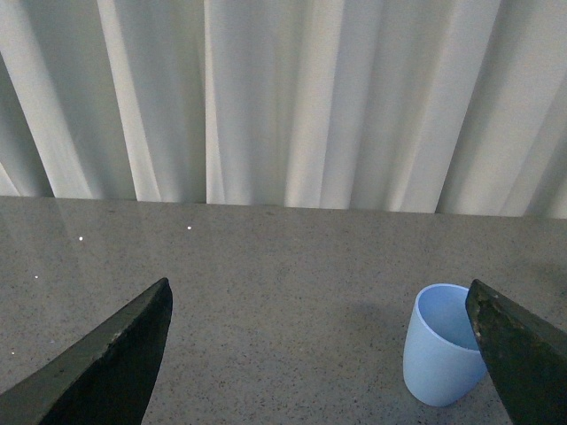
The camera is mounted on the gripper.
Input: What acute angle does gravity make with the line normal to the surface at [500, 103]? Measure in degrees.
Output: ~86 deg
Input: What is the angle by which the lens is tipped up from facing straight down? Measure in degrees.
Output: ~60 deg
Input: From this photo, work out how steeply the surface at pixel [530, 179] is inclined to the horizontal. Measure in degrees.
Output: ~85 deg
